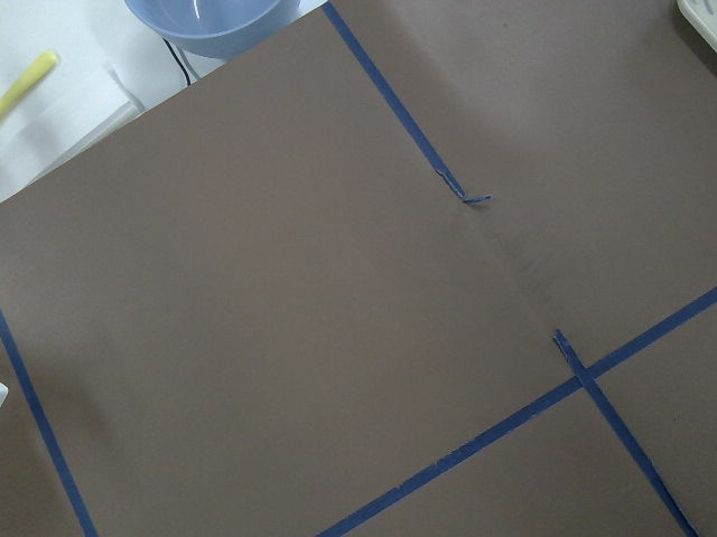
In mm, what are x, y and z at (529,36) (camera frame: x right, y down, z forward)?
(150, -208, 459)

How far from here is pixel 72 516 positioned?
427 millimetres

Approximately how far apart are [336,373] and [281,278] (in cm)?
9.3

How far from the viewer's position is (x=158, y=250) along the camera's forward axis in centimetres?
46.2

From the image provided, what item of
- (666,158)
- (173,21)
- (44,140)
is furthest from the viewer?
(44,140)

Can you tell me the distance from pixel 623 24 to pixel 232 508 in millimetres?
523

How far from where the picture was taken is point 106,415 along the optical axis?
0.439 meters

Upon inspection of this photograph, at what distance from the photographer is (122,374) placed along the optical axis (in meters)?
0.445

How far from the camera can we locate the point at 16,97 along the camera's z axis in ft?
2.030

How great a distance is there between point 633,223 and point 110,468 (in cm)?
47.2

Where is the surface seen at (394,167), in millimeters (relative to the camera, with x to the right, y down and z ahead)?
(31, -90, 451)

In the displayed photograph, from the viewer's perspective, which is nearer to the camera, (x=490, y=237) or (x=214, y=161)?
(x=490, y=237)

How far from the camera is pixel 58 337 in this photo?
0.458 metres

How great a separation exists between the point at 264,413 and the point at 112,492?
142 millimetres

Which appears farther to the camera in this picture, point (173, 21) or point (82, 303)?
point (173, 21)

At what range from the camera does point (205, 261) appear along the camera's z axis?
45.5 cm

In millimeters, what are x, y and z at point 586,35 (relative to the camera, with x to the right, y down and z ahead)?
(198, -206, 453)

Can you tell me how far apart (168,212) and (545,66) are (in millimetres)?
355

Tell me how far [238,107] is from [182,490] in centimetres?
33.4

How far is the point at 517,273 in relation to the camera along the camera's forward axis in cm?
42.2

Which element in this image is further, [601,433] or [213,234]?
[213,234]

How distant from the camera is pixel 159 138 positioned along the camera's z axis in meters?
0.482

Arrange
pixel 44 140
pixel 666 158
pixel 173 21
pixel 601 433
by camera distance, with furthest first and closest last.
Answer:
pixel 44 140
pixel 173 21
pixel 666 158
pixel 601 433
